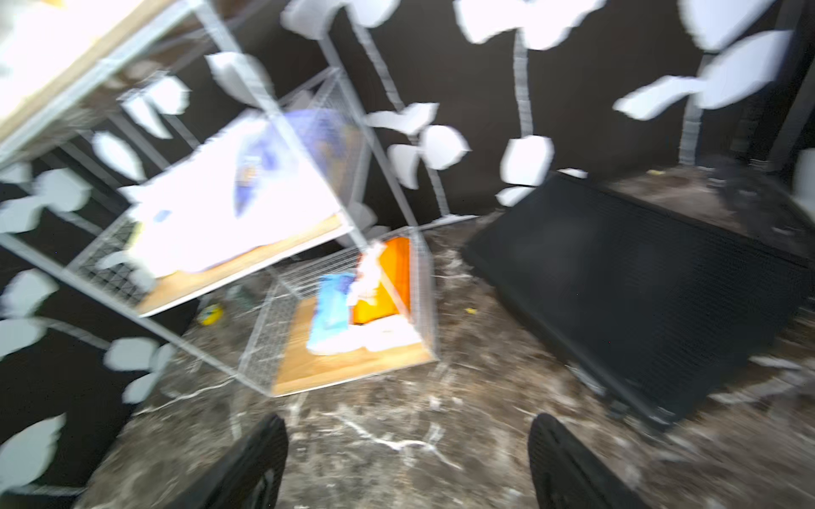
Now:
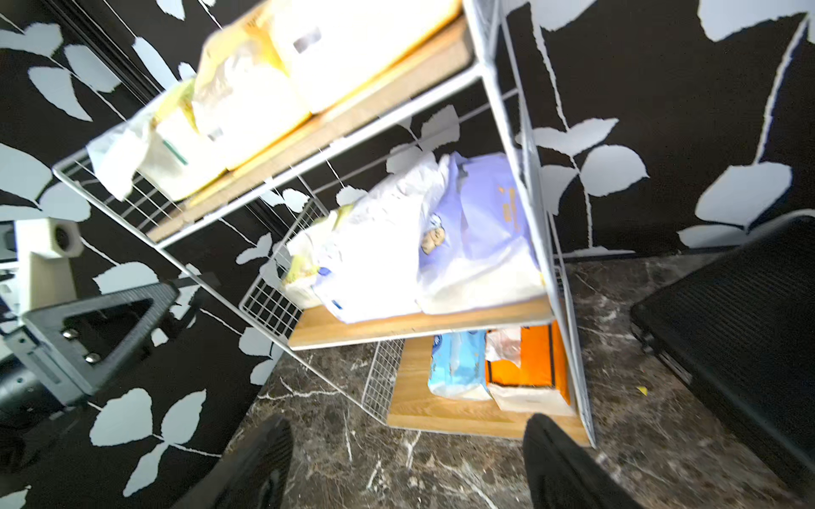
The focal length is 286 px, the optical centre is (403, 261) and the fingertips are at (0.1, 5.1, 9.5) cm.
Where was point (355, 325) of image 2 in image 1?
[204, 272]
